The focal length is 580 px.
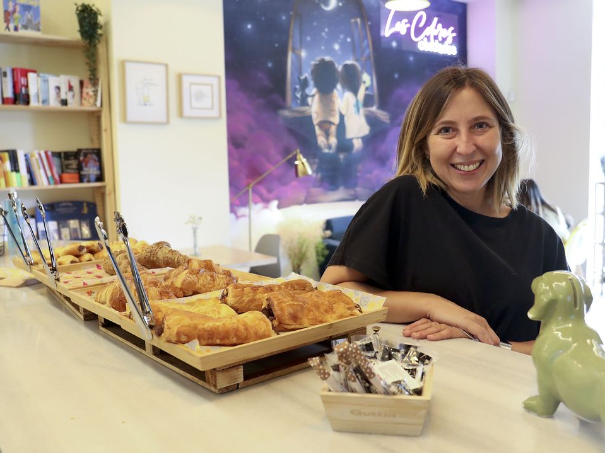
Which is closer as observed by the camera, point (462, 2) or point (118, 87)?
point (118, 87)

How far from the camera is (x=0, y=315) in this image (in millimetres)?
1603

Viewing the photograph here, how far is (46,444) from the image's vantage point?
85cm

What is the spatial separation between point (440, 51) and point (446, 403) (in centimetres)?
645

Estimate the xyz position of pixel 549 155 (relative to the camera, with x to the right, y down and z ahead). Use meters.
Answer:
(2.88, -0.83, 6.71)

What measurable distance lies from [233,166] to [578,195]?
390 centimetres

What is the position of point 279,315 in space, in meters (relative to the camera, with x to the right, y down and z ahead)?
(-0.04, 0.17, 1.10)

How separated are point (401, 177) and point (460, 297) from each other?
0.37m

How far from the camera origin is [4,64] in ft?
13.8

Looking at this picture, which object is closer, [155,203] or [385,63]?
[155,203]

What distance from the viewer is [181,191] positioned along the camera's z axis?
4.53 metres

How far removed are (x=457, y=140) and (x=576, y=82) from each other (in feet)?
18.6

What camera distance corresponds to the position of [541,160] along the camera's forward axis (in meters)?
6.81

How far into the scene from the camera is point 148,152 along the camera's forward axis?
4.37 metres

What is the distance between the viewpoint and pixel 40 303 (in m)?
1.73

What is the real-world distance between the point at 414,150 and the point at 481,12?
5939 mm

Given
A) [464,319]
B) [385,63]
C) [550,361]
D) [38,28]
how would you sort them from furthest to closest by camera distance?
[385,63] > [38,28] > [464,319] > [550,361]

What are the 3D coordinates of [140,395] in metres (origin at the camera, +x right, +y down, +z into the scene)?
(-0.28, 0.30, 1.02)

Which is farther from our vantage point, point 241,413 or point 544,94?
point 544,94

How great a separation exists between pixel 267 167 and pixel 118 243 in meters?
3.35

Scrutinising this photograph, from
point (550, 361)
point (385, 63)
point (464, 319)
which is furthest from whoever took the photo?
point (385, 63)

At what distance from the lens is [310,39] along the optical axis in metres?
5.63

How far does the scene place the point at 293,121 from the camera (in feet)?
18.4
